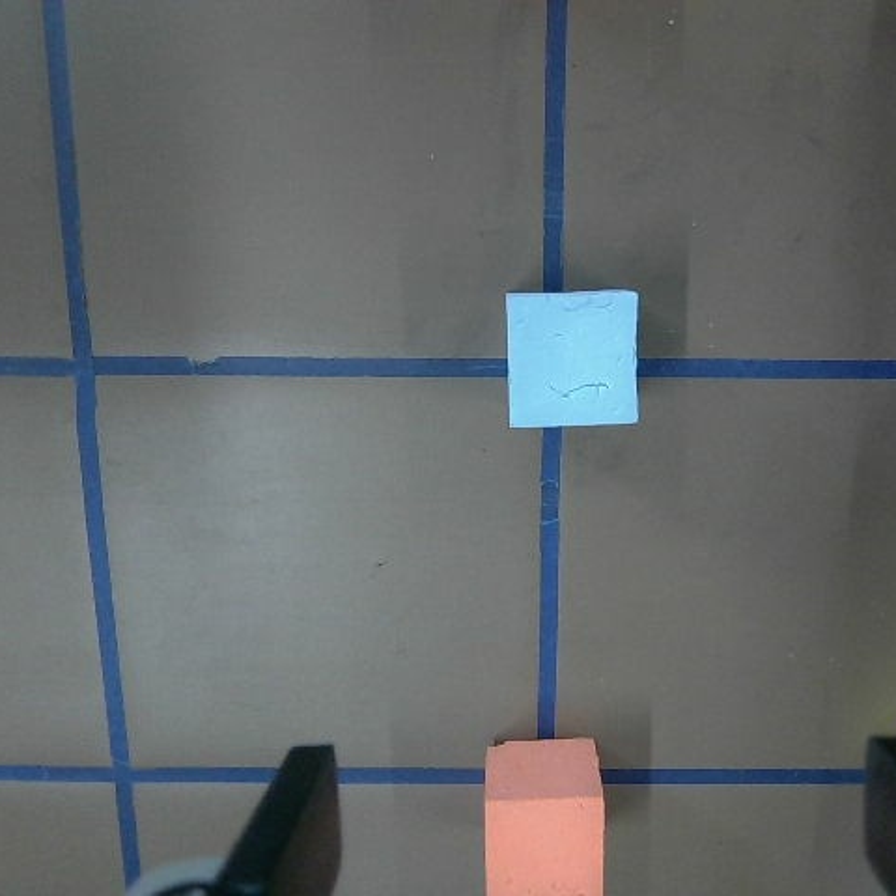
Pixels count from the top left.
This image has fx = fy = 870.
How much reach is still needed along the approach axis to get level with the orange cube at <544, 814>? ~10.5 inches
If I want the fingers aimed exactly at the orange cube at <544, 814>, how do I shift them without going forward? left 0.3 inches and down 6.3 inches
